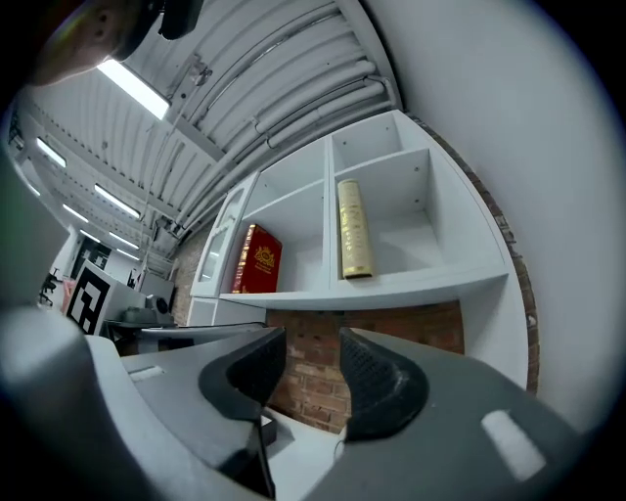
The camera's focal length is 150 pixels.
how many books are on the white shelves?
There are two books on the shelves.

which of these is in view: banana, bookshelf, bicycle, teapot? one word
Bookshelf

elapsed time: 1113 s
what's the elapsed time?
1113 s

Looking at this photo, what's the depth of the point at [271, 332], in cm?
around 9.2 centimeters

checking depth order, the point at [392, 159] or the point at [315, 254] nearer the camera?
the point at [392, 159]

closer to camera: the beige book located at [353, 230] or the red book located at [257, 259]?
the beige book

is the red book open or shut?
The red book is shut.

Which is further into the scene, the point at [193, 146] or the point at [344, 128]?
the point at [193, 146]

